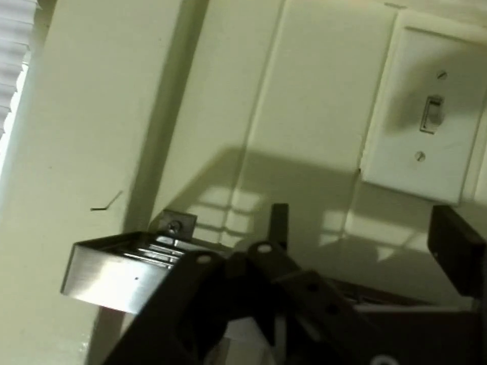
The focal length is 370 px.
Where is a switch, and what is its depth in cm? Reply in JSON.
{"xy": [430, 114], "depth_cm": 26.3}
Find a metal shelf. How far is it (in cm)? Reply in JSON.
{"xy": [106, 277], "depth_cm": 17.5}
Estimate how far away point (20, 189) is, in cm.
25.0
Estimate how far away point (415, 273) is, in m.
0.261
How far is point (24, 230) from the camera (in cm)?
24.8
